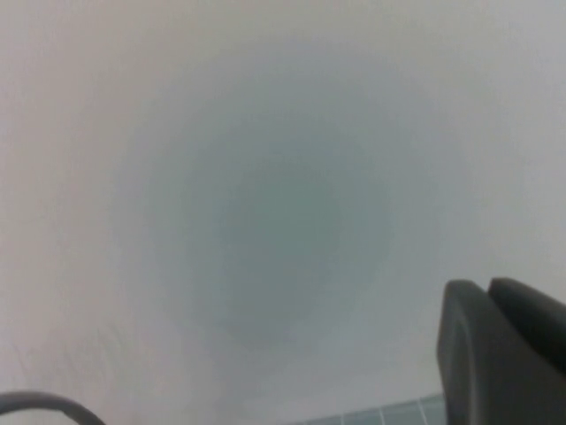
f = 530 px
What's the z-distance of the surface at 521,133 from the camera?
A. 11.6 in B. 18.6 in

B

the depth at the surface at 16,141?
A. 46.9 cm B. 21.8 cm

A

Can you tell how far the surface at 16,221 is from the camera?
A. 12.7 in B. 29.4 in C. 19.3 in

C

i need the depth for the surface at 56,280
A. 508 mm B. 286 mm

A

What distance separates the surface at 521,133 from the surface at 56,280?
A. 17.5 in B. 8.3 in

A

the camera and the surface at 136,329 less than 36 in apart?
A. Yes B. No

A

